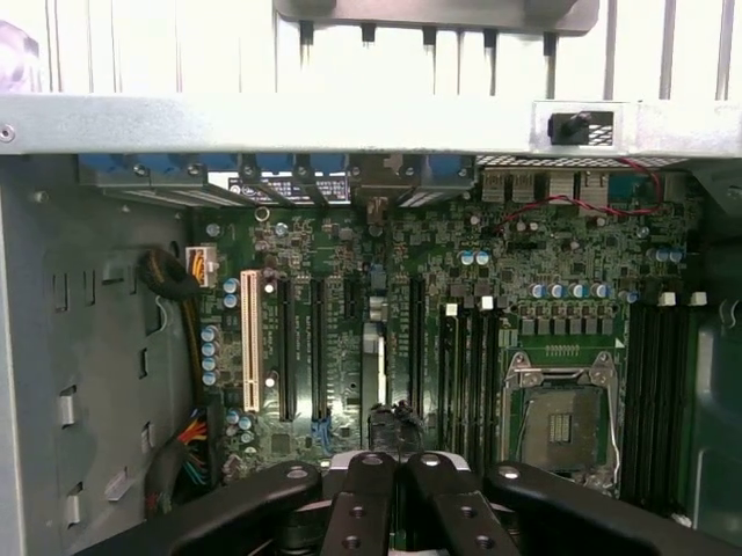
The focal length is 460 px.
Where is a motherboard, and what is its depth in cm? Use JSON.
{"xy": [470, 315], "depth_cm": 28.7}
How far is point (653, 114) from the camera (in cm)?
13.5
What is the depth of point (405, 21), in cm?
28.9
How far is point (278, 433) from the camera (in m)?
0.291
